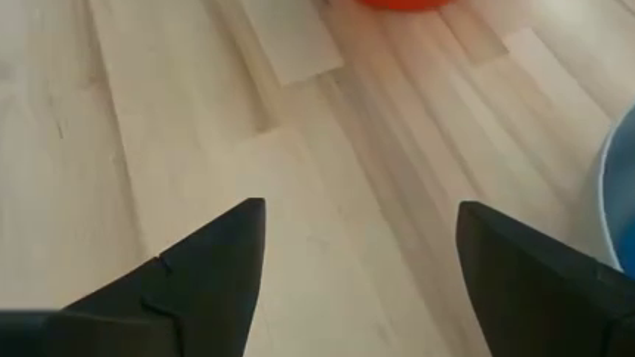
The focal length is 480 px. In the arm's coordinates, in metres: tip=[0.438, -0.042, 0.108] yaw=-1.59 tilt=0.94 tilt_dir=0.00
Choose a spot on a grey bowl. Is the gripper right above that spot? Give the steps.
Grey bowl: at (625, 168)
Where the gripper would land: (358, 328)
Error right in the picture ≈ 0.125 m
Error up in the picture ≈ 0.062 m
Picture right, in the arm's axes = (cos(yaw), sin(yaw)) = (cos(-1.59), sin(-1.59)) = (-0.019, -1.000)
Picture up, in the arm's axes = (-sin(yaw), cos(yaw)) = (1.000, -0.019)
Move = error right · picture right + error up · picture up = 0.125 · (-0.019, -1.000) + 0.062 · (1.000, -0.019) = (0.060, -0.126) m
New position = tip + move = (0.438, -0.042) + (0.060, -0.126) = (0.498, -0.168) m
Distance to move = √(0.060² + (-0.126)²) = 0.140 m
Lined up (within 0.02 m)? 0.140 ≥ 0.02, so no
